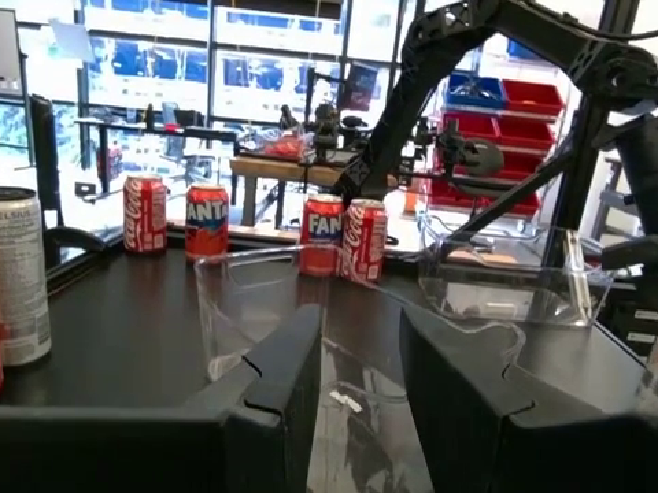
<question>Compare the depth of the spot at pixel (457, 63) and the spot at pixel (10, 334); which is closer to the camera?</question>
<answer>spot at pixel (10, 334)</answer>
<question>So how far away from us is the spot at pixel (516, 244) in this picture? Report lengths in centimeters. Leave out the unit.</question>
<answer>75.1</answer>
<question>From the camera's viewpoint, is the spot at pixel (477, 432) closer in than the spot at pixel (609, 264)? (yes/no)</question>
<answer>Yes</answer>
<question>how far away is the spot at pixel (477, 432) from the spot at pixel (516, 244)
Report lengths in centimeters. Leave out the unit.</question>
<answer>74.6</answer>
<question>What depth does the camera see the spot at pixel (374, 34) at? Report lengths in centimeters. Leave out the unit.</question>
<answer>415.6</answer>
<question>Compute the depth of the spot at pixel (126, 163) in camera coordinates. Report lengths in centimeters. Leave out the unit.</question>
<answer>430.5</answer>
